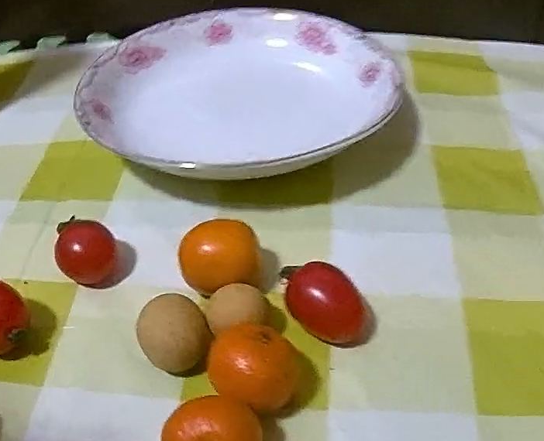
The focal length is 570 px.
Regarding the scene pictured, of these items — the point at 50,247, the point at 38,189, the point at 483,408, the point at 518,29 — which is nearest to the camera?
the point at 483,408

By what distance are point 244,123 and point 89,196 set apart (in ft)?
0.320

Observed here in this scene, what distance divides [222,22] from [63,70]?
0.412 feet

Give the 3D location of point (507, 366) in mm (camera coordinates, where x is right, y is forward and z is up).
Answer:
(96, 214, -55)

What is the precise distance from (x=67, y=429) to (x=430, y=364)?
5.62 inches

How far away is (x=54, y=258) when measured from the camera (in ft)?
0.870

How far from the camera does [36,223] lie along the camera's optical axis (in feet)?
0.931

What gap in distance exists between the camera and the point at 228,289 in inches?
8.74

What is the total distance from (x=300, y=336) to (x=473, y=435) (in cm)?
7.9

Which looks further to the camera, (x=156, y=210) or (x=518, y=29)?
(x=518, y=29)

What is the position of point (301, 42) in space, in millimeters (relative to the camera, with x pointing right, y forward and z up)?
(21, 381, 122)

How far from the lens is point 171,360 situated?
207 mm

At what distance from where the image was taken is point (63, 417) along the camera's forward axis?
0.200 meters

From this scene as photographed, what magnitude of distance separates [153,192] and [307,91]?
12.0cm

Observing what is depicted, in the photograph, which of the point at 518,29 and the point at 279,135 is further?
the point at 518,29

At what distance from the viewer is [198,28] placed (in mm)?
385

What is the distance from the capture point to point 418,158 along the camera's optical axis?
0.315m

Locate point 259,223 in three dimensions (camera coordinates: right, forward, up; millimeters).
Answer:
(-6, 279, -2)

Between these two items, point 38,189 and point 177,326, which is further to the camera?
point 38,189

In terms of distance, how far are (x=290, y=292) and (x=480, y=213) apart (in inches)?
4.61

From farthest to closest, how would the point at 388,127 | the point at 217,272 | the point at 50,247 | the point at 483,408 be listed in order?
the point at 388,127
the point at 50,247
the point at 217,272
the point at 483,408

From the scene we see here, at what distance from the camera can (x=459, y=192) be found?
0.293 meters

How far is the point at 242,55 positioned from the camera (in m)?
0.384
